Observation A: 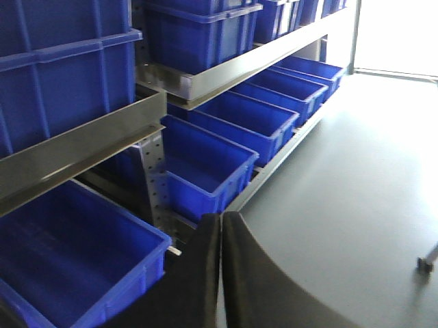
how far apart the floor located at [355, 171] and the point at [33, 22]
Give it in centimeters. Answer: Roughly 181.5 centimetres
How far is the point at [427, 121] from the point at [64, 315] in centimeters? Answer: Roughly 261.4 centimetres
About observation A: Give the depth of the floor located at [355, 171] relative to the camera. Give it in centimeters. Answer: Roughly 196.1 centimetres
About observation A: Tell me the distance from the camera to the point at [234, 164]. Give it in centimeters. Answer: Roughly 146.8 centimetres
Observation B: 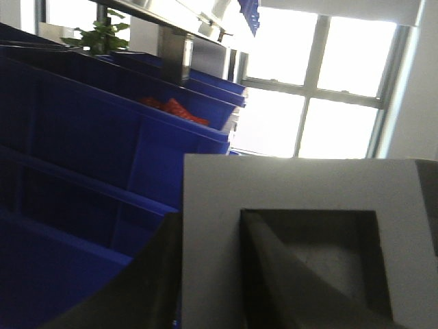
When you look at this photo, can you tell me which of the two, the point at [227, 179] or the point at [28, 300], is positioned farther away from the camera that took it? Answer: The point at [28, 300]
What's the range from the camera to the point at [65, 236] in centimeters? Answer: Roughly 53.0 centimetres
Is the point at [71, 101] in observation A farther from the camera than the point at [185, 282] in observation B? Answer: Yes
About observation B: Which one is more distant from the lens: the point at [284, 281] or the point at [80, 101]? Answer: The point at [80, 101]
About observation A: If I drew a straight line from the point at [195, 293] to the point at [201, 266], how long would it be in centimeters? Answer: Roughly 1.2 centimetres
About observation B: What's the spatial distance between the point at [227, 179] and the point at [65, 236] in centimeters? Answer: Roughly 49.3 centimetres
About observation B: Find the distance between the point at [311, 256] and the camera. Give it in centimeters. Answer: Roughly 12.0 centimetres
